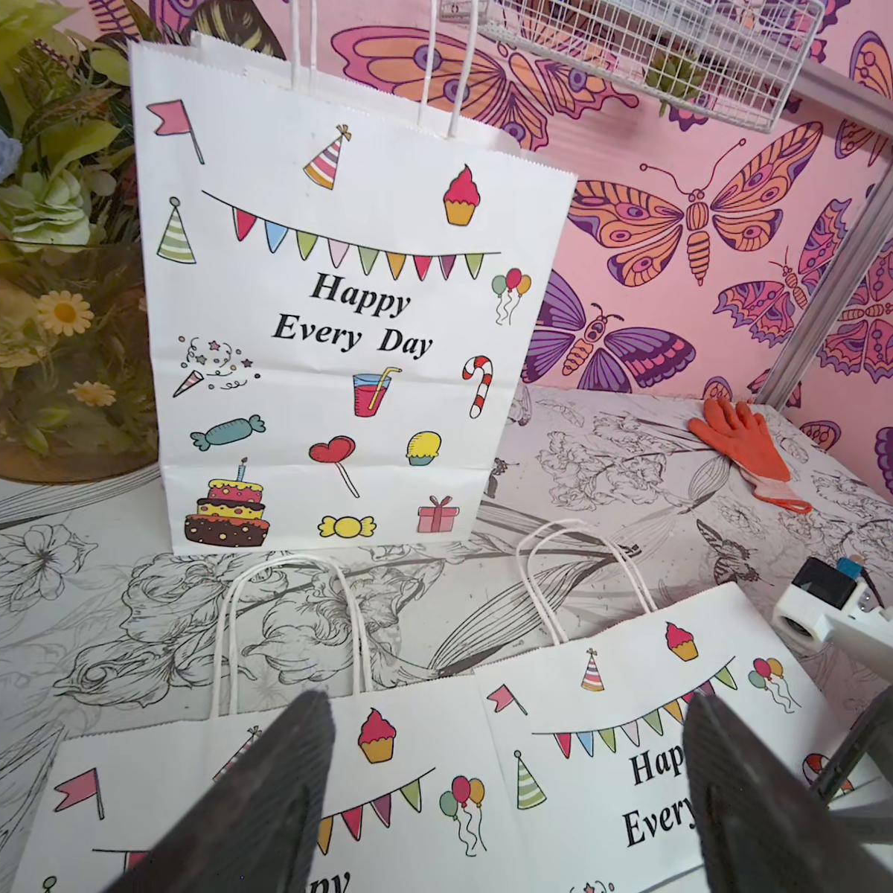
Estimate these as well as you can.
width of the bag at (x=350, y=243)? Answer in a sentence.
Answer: I'd put it at 8.0 inches.
